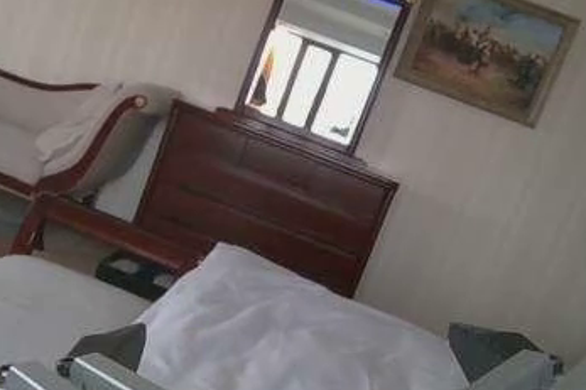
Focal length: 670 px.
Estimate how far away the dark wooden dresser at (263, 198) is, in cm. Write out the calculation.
Real size: about 112.7 cm
Endpoints: (157, 159), (374, 240)
Size in the image = sqrt((374 - 157)^2 + (240 - 159)^2) = 232 px
Distance = focal length * real size / size in the image = 670 * 112.7 / 232 = 325.5 cm
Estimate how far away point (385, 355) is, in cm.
139.2
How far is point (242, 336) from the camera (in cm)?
123.6
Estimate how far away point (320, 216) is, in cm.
323.9
